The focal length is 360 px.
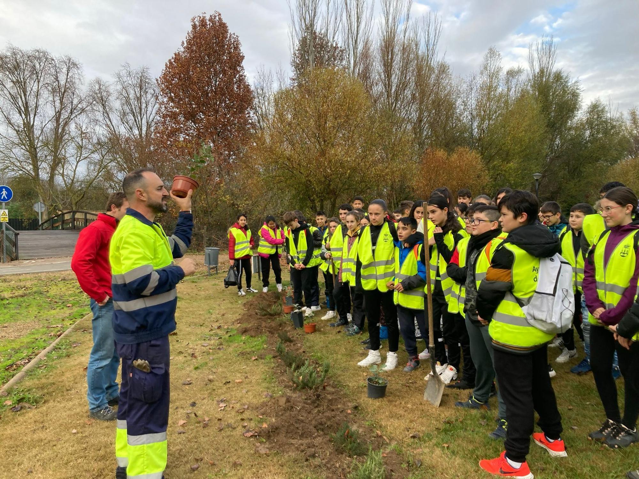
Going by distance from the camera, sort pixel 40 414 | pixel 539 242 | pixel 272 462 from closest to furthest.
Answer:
pixel 539 242, pixel 272 462, pixel 40 414

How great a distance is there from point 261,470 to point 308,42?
24.1 meters

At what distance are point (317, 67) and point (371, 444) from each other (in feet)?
58.0

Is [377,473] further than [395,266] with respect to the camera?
No

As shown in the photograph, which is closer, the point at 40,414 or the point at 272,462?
the point at 272,462

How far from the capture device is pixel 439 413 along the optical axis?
392cm

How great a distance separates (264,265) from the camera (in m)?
10.6

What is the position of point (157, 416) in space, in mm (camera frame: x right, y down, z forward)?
(-1168, 1279, 2609)

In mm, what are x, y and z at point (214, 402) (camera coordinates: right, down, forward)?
(-1292, 2014, 4473)

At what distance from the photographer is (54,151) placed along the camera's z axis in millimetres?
27844

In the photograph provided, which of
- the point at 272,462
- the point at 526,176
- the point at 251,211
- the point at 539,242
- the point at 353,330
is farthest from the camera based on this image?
the point at 526,176

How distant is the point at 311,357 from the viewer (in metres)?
5.80

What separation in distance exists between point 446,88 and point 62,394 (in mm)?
28182

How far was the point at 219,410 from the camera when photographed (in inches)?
168

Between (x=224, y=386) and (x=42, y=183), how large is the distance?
108 ft

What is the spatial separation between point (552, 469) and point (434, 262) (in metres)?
2.53

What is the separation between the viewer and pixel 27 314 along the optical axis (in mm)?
8336

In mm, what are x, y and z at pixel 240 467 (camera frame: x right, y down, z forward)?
(-711, 2047, 3244)

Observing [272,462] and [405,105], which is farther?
[405,105]

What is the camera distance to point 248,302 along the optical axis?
368 inches

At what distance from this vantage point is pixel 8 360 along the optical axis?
18.6 ft

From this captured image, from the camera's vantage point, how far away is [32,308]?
8.83 meters

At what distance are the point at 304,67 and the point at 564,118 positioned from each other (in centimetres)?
2354
